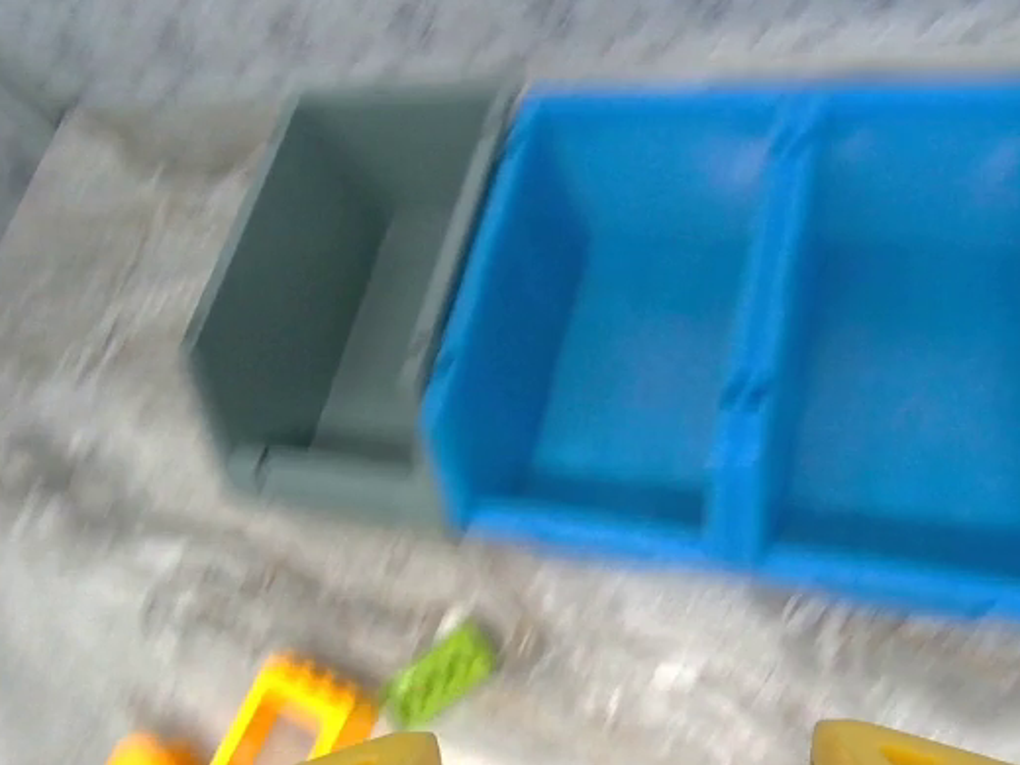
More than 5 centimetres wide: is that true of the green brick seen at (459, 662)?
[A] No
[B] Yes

A

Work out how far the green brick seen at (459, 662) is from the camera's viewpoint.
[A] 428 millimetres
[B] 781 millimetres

A

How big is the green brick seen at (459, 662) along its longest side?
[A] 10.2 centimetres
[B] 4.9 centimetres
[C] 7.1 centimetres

C

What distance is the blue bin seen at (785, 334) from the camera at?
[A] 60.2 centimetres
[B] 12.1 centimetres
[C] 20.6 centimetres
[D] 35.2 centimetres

D

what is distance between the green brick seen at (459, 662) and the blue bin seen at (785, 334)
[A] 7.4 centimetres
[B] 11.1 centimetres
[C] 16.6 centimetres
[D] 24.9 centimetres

D

